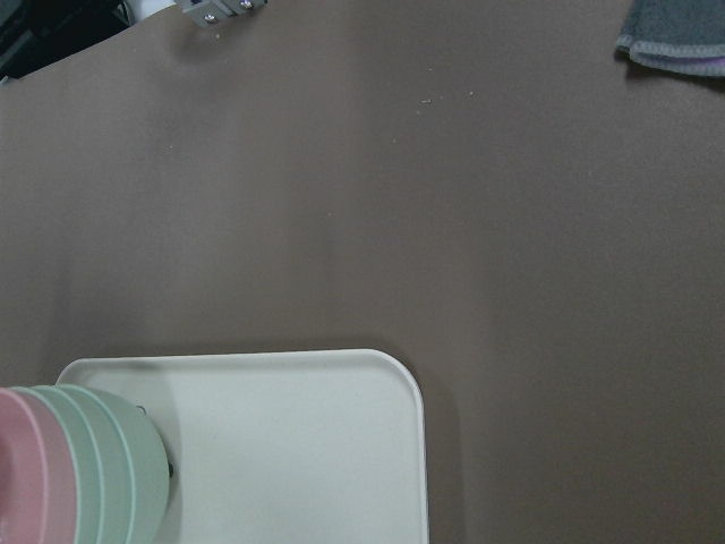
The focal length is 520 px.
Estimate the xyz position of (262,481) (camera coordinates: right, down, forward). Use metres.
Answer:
(-0.065, 0.135, 0.336)

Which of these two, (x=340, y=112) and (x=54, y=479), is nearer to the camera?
(x=54, y=479)

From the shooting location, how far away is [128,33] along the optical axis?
0.455m

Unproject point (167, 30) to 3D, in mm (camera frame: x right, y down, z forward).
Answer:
(-163, -199, 434)

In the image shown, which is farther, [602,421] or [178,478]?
[178,478]

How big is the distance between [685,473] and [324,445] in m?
0.191

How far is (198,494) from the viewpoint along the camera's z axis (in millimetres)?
356

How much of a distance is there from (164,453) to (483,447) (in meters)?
0.210

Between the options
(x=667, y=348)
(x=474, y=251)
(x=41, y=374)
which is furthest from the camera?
(x=41, y=374)

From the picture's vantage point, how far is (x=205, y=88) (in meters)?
0.406

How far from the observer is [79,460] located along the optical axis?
0.933 feet

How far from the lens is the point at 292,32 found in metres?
0.377

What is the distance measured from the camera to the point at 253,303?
14.16 inches

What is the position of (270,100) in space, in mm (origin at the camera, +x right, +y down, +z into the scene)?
(-67, -122, 377)

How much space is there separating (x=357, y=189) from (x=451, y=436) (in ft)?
0.526

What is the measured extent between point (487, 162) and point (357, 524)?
223mm

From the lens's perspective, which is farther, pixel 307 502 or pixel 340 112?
pixel 340 112

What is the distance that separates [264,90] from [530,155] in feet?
0.653

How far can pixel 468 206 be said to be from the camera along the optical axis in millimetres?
304

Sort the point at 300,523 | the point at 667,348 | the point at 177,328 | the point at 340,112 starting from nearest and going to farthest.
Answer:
the point at 667,348
the point at 300,523
the point at 340,112
the point at 177,328

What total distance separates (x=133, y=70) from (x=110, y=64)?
0.032m

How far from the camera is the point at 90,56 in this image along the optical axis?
0.474 metres

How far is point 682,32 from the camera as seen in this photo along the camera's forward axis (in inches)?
10.18
